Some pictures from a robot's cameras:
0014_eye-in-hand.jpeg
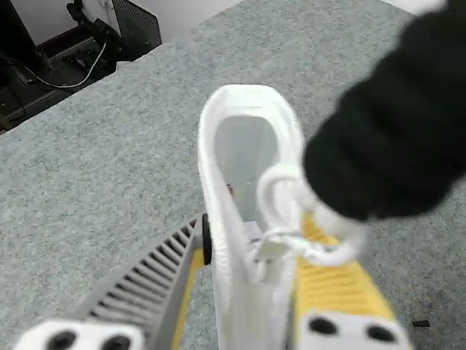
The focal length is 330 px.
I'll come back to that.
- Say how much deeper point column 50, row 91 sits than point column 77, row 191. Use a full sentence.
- The range offset of point column 50, row 91 beyond point column 77, row 191 is 114.5cm.
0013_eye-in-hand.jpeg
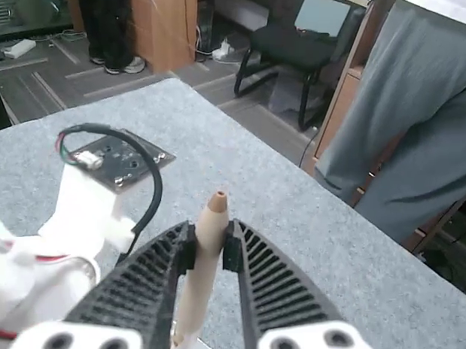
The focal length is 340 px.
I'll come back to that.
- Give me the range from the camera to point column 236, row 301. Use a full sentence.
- In this image, the depth of point column 236, row 301 is roughly 39.8cm.
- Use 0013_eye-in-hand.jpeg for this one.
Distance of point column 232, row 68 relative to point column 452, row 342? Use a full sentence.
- As the crow flies, point column 452, row 342 to point column 232, row 68 is 193.8cm.
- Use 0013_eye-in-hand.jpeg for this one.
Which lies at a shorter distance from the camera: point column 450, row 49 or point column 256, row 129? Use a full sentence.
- Between point column 450, row 49 and point column 256, row 129, the lens is nearest to point column 450, row 49.
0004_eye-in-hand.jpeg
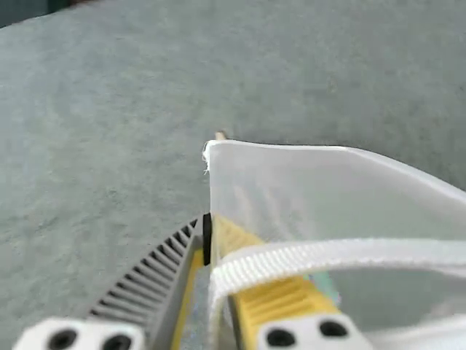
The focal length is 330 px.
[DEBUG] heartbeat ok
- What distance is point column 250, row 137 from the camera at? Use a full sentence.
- From the lens, point column 250, row 137 is about 39.8cm away.
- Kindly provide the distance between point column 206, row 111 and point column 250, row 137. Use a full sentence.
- The distance separating point column 206, row 111 and point column 250, row 137 is roughly 6.6cm.
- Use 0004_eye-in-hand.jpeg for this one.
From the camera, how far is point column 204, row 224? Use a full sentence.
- The estimated depth of point column 204, row 224 from the camera is 12.9cm.
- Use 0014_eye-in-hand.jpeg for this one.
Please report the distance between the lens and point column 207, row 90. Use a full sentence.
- The camera sees point column 207, row 90 at a depth of 46.9cm.
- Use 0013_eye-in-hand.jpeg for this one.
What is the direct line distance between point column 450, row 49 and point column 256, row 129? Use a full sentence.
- The vector from point column 450, row 49 to point column 256, row 129 has a length of 123.1cm.
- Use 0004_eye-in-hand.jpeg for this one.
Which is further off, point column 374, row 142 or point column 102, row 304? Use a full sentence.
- Out of point column 374, row 142 and point column 102, row 304, the one further from the camera is point column 374, row 142.
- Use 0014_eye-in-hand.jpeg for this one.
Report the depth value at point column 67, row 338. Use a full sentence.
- The camera sees point column 67, row 338 at a depth of 7.1cm.
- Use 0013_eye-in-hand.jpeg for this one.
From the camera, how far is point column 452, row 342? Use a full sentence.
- The distance between the lens and point column 452, row 342 is 39.7cm.
